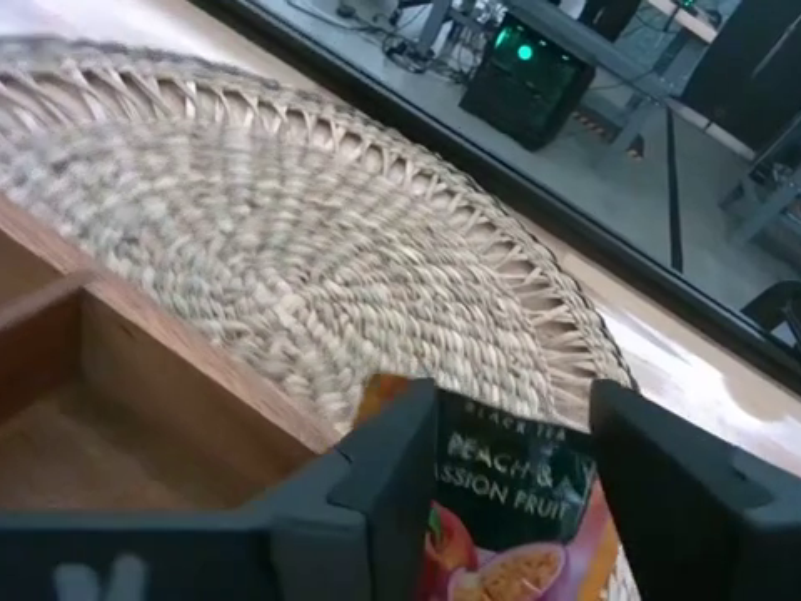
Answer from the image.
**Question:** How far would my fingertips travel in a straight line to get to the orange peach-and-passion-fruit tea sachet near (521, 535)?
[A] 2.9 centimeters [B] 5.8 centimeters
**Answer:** A

